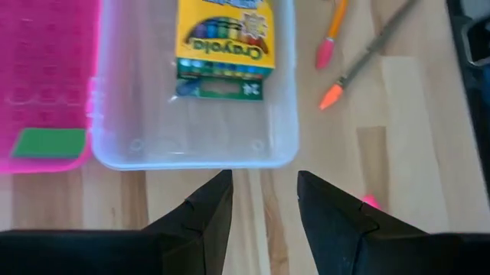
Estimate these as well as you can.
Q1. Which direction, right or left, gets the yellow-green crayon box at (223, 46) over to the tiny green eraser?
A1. left

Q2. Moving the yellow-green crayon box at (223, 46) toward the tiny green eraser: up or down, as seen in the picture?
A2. down

